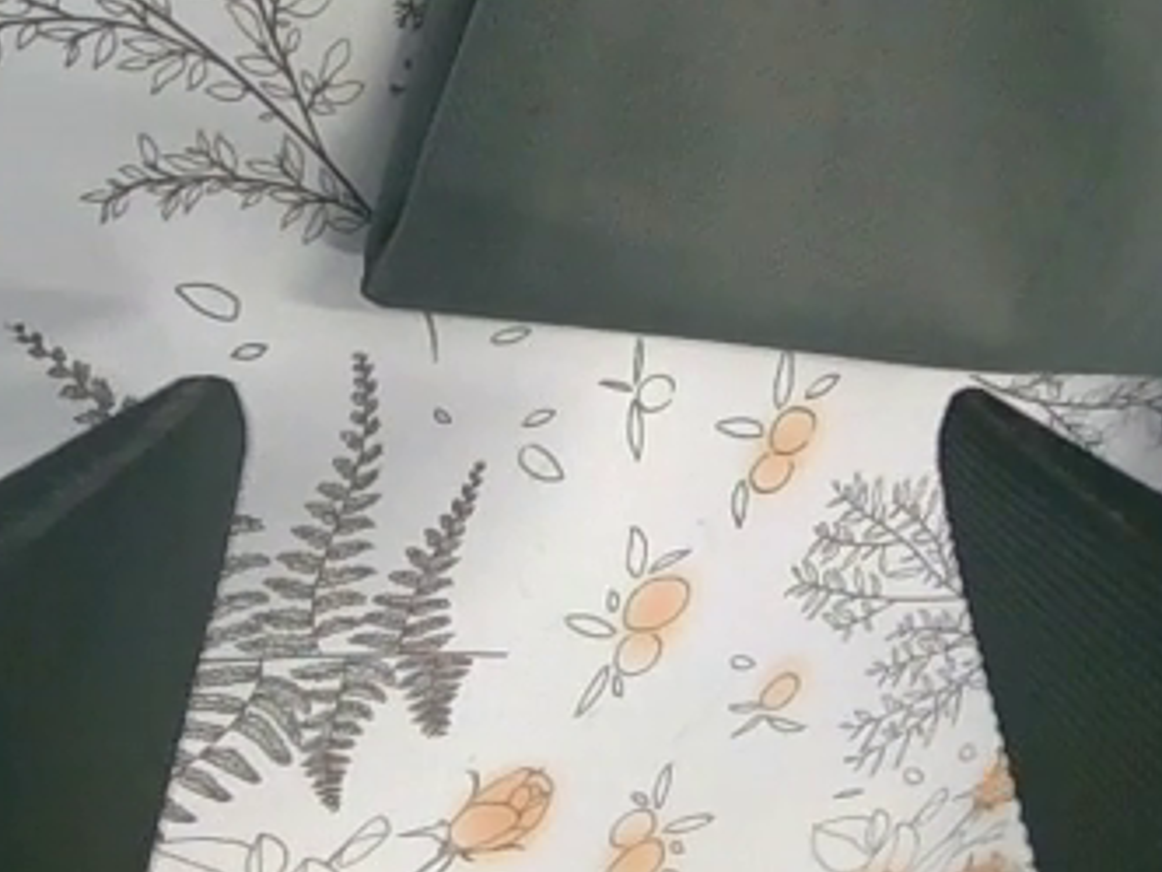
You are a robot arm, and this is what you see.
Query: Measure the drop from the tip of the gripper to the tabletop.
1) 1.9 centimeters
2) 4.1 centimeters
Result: 2)
